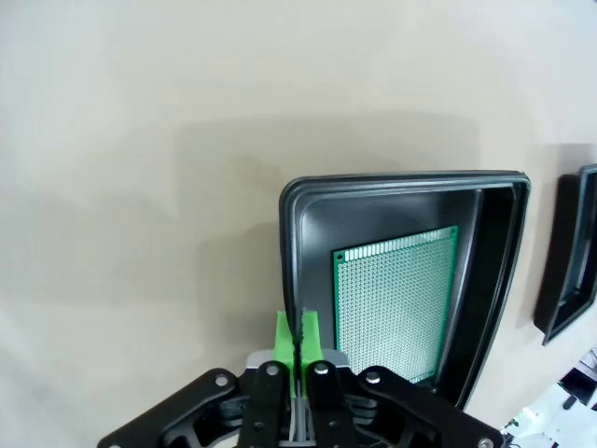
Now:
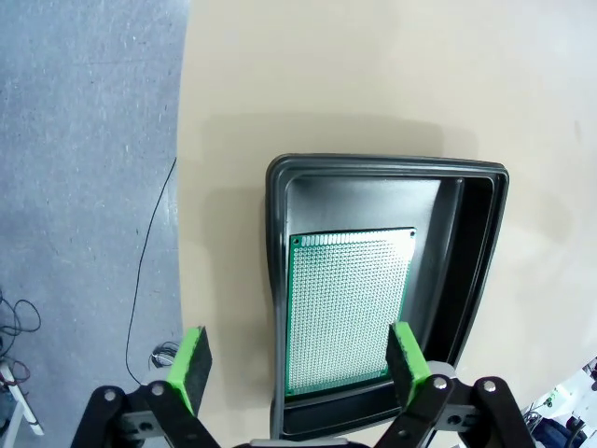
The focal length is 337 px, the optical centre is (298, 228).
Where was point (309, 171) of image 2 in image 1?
moved
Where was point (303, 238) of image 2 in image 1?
moved
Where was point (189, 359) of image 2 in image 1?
on the gripper
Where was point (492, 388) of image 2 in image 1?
on the gripper
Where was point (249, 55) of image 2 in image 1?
out of view
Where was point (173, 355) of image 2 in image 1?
hidden
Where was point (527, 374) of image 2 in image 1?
out of view
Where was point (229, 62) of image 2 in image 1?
out of view
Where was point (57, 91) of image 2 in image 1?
out of view
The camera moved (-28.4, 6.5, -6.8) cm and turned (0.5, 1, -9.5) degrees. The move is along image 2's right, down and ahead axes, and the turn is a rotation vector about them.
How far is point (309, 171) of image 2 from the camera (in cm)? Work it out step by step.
Same point in image 1: it moved, so can't triangulate
Estimated depth ≈ 13.8 cm
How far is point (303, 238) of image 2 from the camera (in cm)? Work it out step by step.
Same point in image 1: it moved, so can't triangulate
Estimated depth ≈ 17.7 cm
